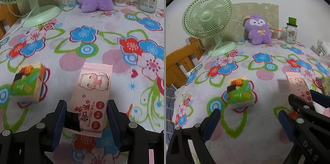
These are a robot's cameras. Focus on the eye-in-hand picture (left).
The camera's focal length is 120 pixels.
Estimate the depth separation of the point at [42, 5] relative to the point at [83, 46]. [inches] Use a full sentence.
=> The camera's distance to the point at [42, 5] is greater than its distance to the point at [83, 46] by 8 inches.
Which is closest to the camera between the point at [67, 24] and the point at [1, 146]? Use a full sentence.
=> Of the point at [67, 24] and the point at [1, 146], the one in front from the camera's view is the point at [1, 146].
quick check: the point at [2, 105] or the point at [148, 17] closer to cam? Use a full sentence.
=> Comparing how far the point at [2, 105] and the point at [148, 17] are from the camera, the nearer is the point at [2, 105].
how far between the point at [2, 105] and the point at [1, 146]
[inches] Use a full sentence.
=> In the real scene, the point at [2, 105] and the point at [1, 146] are separated by 7 inches, point to point.
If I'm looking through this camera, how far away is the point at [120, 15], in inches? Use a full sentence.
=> From the viewpoint of this photo, the point at [120, 15] is 13 inches away.
